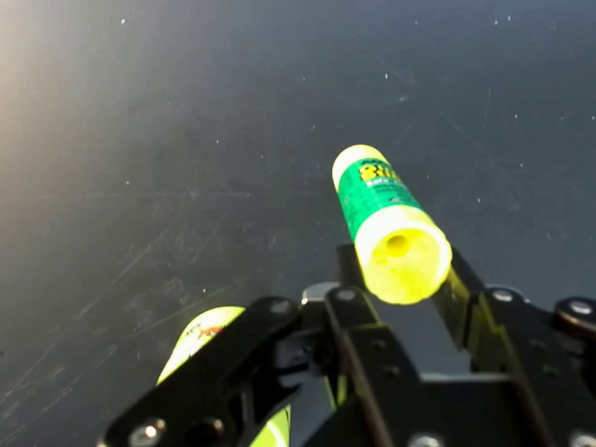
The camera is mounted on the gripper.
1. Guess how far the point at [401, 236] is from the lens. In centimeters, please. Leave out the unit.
16.9
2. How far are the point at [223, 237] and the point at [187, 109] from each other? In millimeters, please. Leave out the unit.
86
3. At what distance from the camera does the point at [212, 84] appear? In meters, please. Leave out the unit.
0.281
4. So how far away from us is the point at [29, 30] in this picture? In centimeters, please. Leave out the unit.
27.4
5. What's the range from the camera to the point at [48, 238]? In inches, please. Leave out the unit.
12.3
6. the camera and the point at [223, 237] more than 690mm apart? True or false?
false
